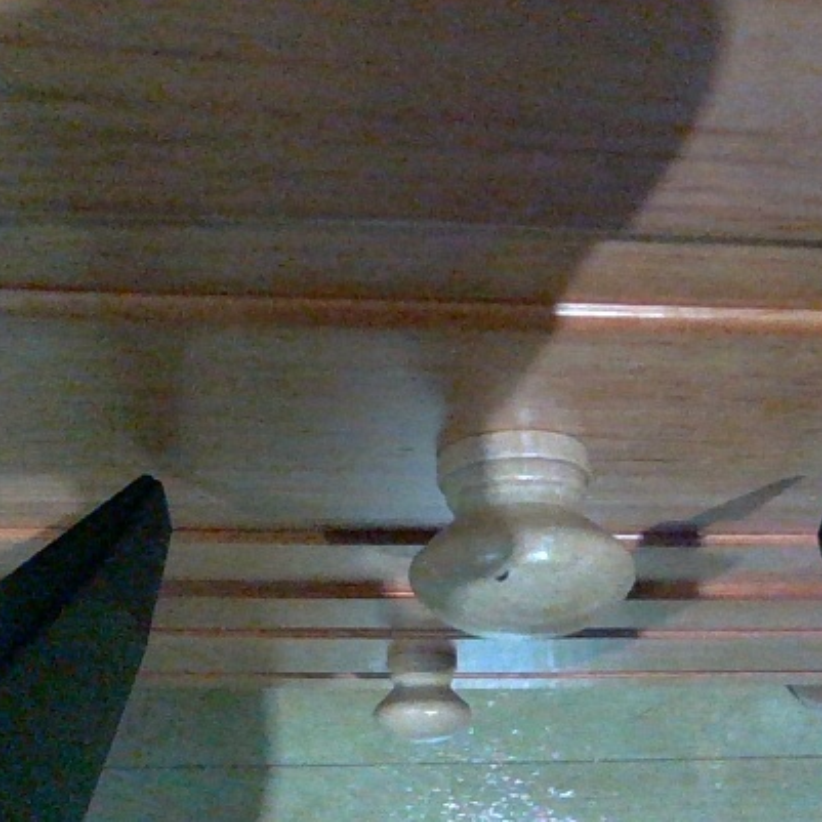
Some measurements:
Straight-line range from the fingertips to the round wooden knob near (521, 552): 0.02 metres.
